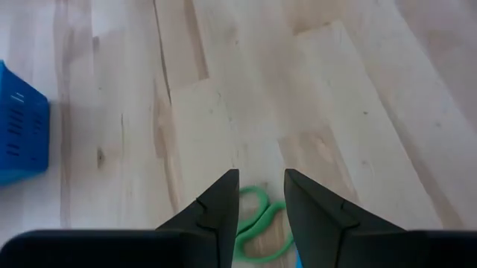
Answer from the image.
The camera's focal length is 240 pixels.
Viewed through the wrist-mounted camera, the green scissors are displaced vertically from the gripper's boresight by 2.8 inches down.
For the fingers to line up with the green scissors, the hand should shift 0.1 inches to the left.
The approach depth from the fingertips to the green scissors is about 2.1 inches.
